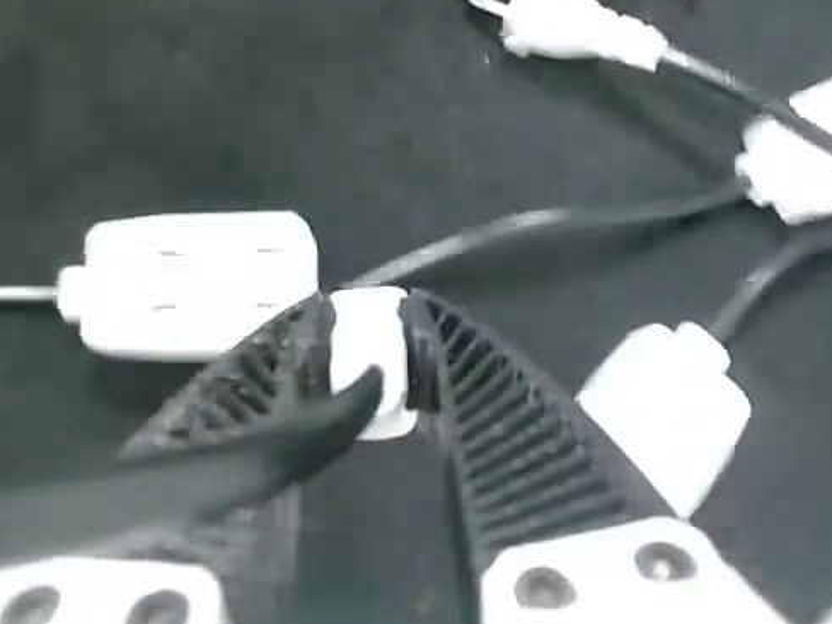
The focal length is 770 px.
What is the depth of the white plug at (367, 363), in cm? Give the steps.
Real size ≈ 1.2 cm
Edge pixels: (331, 367), (407, 360)
Size in pixels = √((407 - 331)² + (367 - 360)²) = 76 px
Distance = focal length × real size / size in pixels = 770 × 1.2 / 76 = 12.2 cm
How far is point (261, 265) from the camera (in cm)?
17.1
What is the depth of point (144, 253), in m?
0.170
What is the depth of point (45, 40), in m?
0.202
